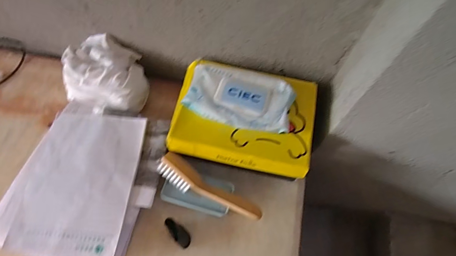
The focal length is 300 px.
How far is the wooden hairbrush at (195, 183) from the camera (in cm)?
53.6
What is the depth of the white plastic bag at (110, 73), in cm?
64.2
